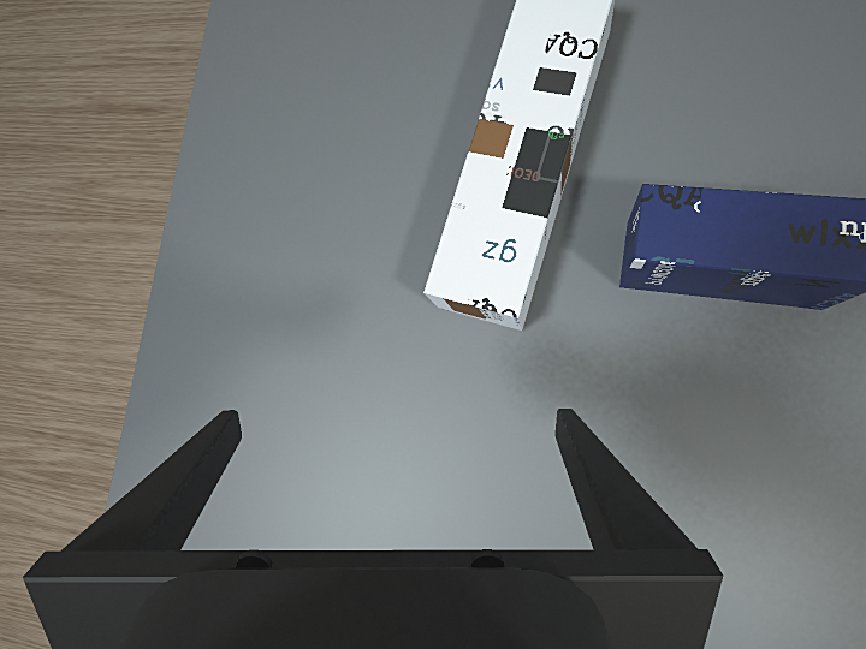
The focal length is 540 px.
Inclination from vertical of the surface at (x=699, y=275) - 0°
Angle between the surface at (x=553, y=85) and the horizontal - 0°
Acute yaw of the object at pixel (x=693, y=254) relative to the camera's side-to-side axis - 10°
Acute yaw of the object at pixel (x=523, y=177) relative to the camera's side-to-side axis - 72°
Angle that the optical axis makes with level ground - 74°
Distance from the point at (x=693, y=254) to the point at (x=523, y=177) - 3 in
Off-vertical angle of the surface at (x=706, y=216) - 90°
